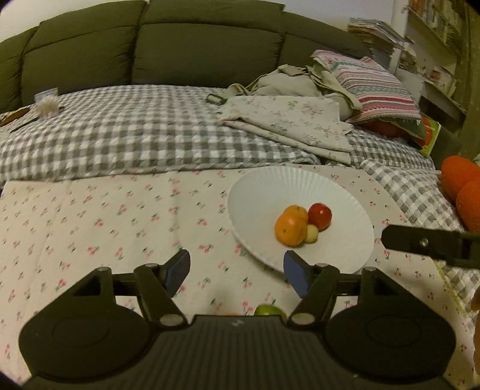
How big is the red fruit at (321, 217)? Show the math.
Real size: about 3.8 cm
Opposite edges: (309, 207), (330, 224)
Size in pixels = sqrt((330 - 309)^2 + (224 - 207)^2) = 27 px
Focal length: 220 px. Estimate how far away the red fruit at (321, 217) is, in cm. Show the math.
Distance from the camera = focal length * real size / size in pixels = 220 * 3.8 / 27 = 31.0 cm
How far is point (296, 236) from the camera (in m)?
0.27
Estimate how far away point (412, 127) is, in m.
0.55
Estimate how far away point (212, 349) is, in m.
0.05
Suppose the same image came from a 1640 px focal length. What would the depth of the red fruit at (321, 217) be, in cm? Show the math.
Distance from the camera = focal length * real size / size in pixels = 1640 * 3.8 / 27 = 230.8 cm
